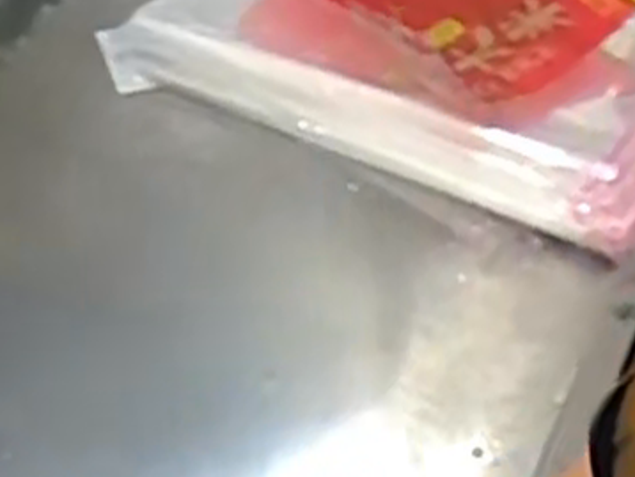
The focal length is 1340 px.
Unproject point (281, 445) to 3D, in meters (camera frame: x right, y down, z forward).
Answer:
(-0.021, 0.123, 0.798)

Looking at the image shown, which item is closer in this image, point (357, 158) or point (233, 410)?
point (233, 410)

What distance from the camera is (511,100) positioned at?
0.971 metres

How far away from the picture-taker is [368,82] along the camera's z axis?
101.0 cm

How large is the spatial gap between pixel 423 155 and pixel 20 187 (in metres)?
0.314

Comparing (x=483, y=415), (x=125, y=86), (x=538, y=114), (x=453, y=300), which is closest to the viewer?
(x=483, y=415)

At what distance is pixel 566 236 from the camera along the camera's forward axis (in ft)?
2.903

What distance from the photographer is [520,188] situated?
0.924 m

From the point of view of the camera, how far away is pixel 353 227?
0.929 metres

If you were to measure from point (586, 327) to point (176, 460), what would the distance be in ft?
0.844

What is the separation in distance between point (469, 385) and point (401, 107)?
265 mm

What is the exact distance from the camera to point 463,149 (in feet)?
3.183

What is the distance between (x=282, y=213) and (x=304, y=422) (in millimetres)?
189

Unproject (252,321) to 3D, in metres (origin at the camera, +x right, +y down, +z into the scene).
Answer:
(-0.041, 0.053, 0.854)

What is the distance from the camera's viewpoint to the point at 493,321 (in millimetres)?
852

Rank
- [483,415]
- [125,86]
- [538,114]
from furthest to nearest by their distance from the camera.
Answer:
1. [125,86]
2. [538,114]
3. [483,415]

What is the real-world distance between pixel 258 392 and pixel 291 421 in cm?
2.8

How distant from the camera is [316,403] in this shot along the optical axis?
825 mm

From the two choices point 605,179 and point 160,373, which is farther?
point 605,179

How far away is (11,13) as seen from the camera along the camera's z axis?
1275 mm

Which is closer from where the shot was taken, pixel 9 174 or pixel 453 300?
pixel 453 300

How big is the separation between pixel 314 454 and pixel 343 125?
307 mm

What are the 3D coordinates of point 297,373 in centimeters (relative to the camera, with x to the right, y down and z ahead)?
(-1.2, 8.4, 83.5)
